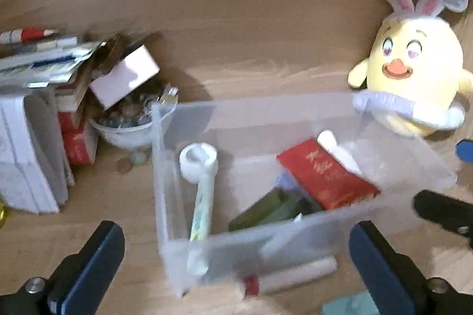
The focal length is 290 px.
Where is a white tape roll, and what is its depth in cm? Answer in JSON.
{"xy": [198, 158], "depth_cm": 30.2}
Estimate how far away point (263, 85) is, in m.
0.425
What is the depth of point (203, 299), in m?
0.204
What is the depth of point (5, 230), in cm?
22.6
